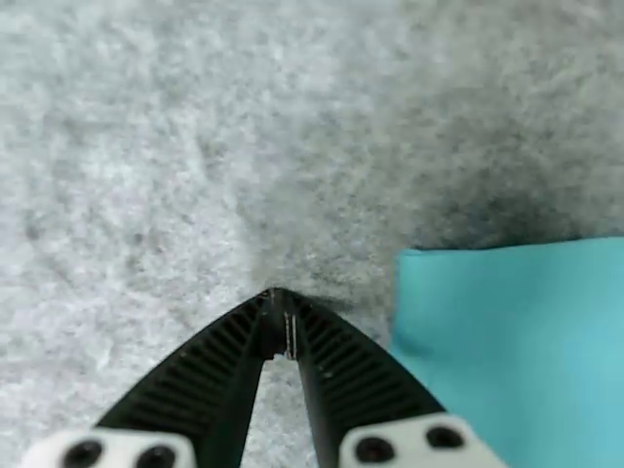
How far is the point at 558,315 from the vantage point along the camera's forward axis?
0.119 m

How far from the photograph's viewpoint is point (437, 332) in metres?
0.120

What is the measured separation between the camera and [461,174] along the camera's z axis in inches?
4.03

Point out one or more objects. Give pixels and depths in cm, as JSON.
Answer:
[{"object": "grey mat", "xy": [196, 146], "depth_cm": 9.9}, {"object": "folded teal shirt", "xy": [517, 341], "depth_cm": 12.2}]

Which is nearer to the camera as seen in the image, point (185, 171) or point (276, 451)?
point (185, 171)

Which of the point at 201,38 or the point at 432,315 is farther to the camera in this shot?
the point at 432,315

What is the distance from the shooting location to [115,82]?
0.306ft

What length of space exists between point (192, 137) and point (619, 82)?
91 millimetres

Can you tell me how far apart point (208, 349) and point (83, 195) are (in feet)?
0.151

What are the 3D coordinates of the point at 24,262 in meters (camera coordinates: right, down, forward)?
(-0.069, 0.008, 0.111)

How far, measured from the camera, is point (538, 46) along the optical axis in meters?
0.090

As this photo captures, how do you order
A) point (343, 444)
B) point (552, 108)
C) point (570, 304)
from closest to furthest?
point (343, 444) → point (552, 108) → point (570, 304)

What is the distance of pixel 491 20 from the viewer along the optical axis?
0.089m

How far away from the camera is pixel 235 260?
0.111 meters

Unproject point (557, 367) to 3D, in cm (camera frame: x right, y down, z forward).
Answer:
(7.2, 3.9, 12.5)

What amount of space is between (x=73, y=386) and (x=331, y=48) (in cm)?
11.5

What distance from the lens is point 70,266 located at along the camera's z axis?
0.111 m

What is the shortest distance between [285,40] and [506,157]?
55 millimetres
